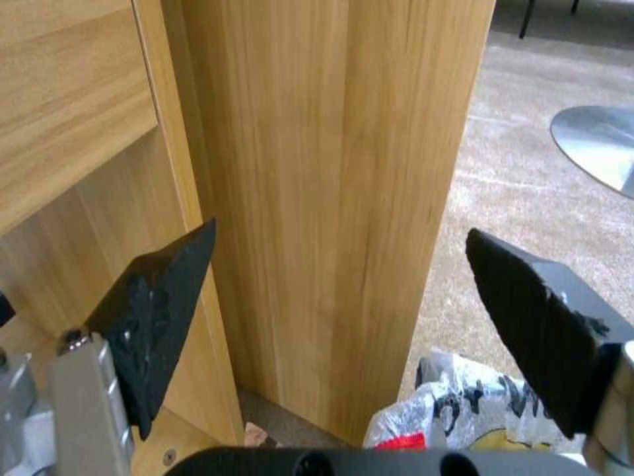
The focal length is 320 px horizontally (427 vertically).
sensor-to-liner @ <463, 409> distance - 27 centimeters
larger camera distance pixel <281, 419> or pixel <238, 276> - pixel <281, 419>
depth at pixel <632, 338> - 7 centimeters
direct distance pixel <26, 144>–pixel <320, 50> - 16 centimeters
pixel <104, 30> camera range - 12 centimeters
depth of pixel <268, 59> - 22 centimeters
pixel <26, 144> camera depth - 11 centimeters
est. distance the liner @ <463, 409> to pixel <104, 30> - 30 centimeters
